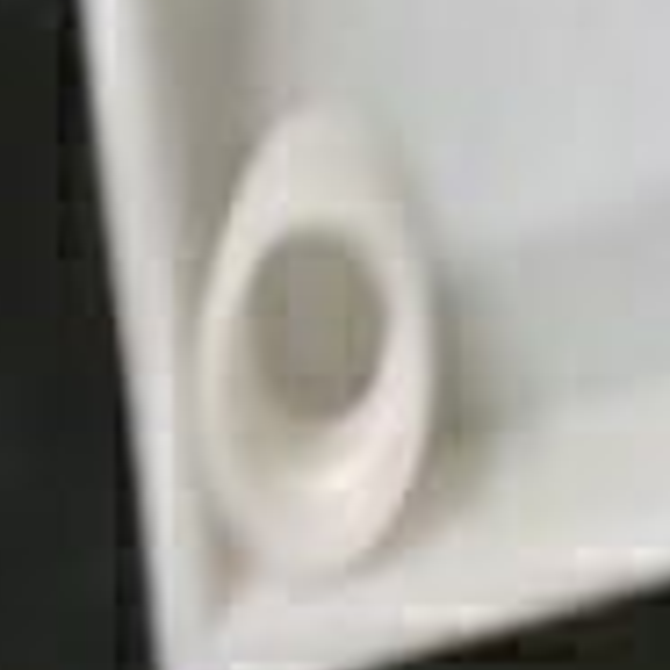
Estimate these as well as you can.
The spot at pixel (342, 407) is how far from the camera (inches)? Roughly 7.2 inches from the viewpoint.
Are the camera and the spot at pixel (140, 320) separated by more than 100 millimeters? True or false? True
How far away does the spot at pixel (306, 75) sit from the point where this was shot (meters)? That's 0.177 meters.
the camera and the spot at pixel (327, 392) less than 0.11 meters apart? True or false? False
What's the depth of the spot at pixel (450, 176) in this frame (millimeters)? Roughly 180 millimeters from the viewpoint.
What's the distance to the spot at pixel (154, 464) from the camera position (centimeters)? Close to 15.9 centimeters.
